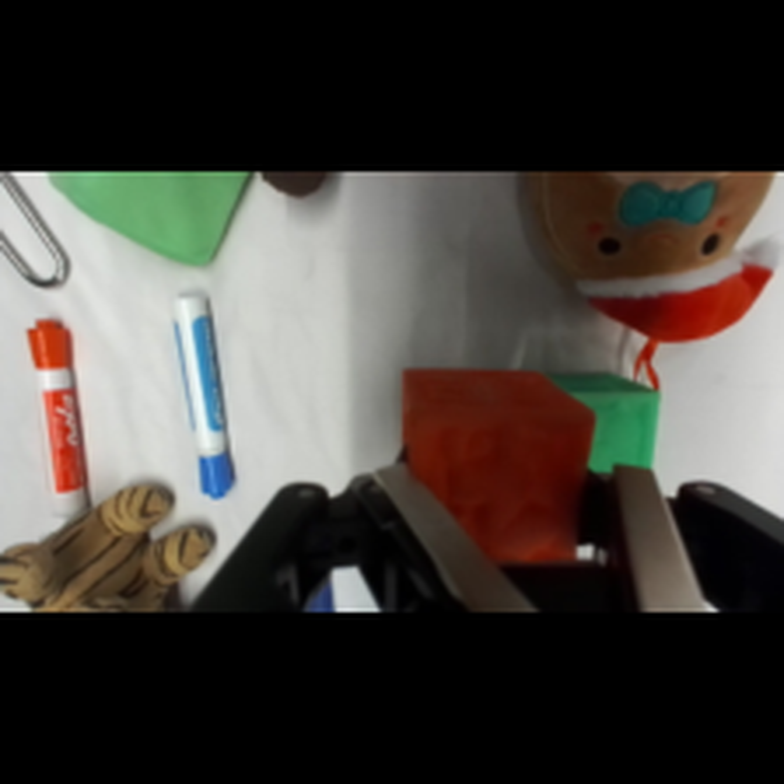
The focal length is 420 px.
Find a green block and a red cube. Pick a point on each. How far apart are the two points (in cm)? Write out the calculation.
Green block: pixel (628, 411), depth ≈ 21.0 cm
Red cube: pixel (509, 456), depth ≈ 11.9 cm
Offset across the image ≈ 8.4 cm
Depth offset = 21.0 − 11.9 = 9.1 cm
Total distance = √(offset across the image² + depth offset²) = √(8.4² + 9.1²) = 12.4 cm
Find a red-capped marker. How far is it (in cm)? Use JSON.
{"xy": [50, 341], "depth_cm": 25.3}
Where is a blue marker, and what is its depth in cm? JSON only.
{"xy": [194, 327], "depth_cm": 24.4}
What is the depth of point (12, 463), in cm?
28.3
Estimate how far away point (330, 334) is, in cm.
25.7
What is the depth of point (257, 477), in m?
0.278
